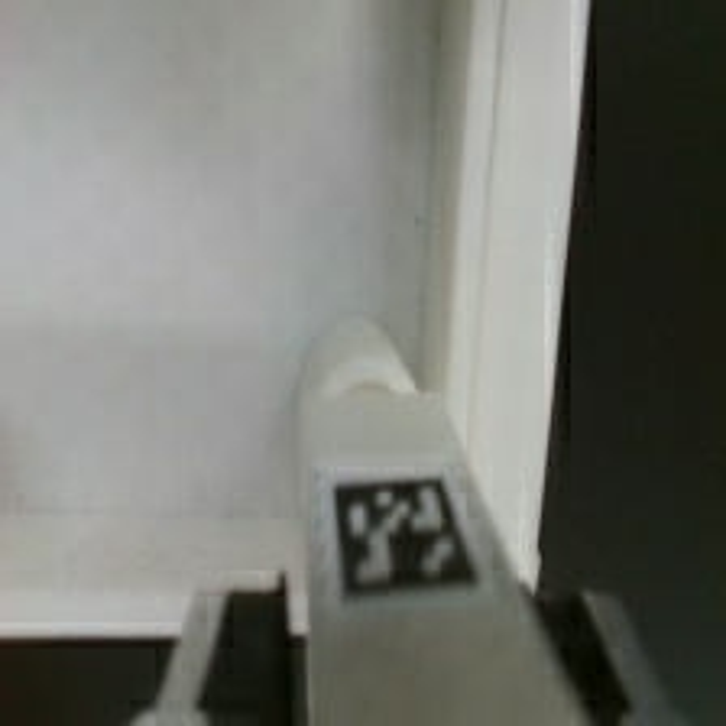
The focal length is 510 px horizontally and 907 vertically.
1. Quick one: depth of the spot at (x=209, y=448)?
Depth: 145 millimetres.
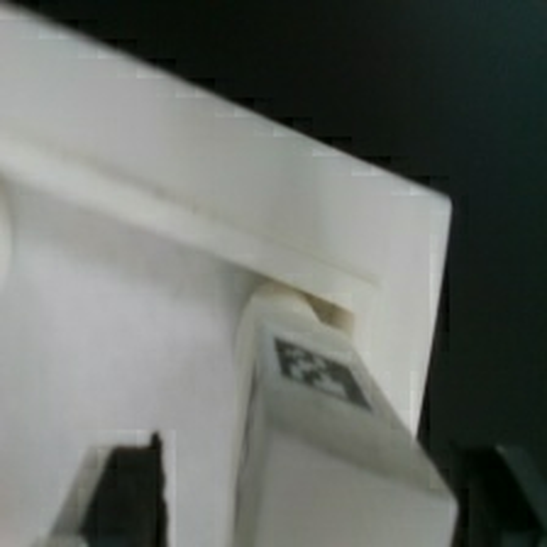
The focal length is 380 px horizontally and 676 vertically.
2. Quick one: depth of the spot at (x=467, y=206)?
Depth: 158 millimetres.
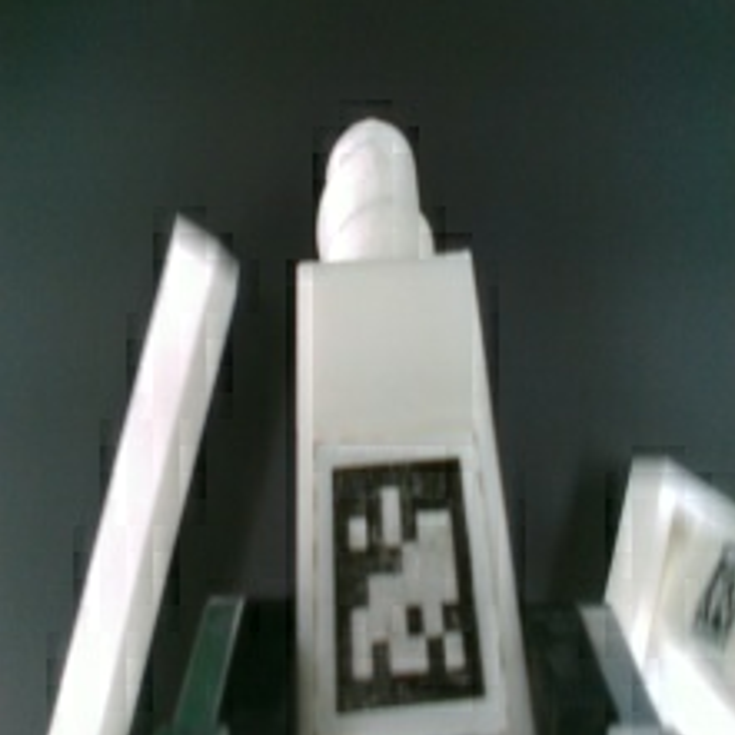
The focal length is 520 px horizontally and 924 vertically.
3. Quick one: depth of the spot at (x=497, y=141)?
Depth: 261 millimetres.
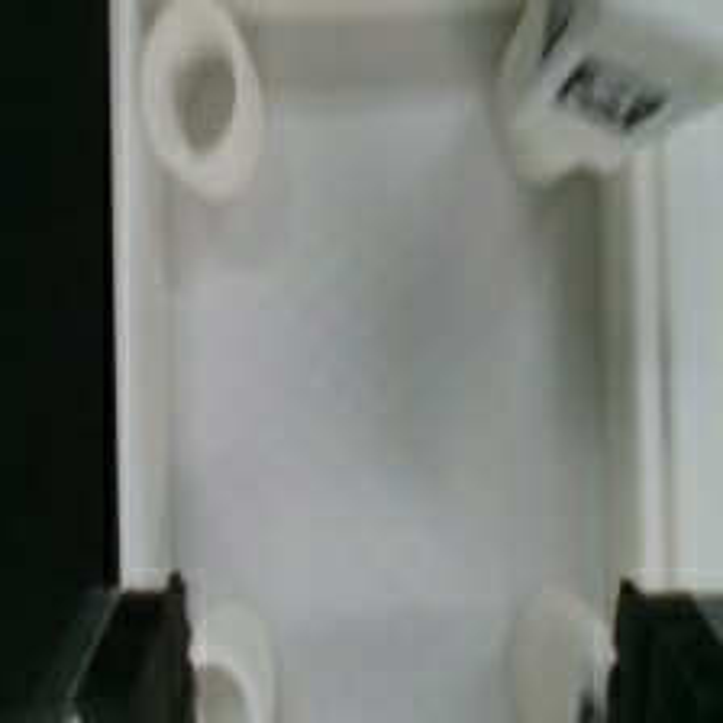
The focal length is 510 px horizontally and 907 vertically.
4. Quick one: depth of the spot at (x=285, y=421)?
Depth: 181 millimetres.
